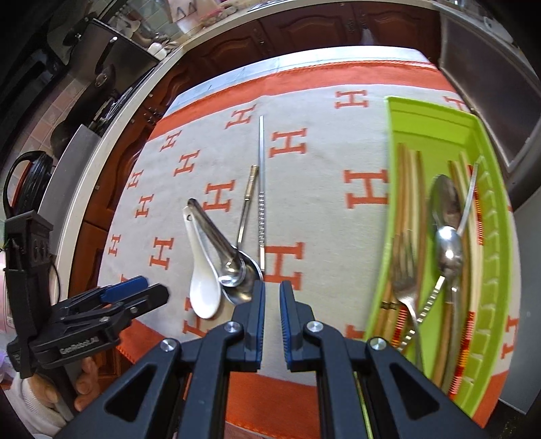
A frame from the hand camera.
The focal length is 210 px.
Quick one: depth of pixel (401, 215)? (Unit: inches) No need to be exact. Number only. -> 6
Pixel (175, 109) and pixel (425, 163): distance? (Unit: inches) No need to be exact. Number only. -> 22
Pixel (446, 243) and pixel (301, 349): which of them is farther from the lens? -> pixel (446, 243)
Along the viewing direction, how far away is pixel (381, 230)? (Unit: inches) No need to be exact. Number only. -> 6
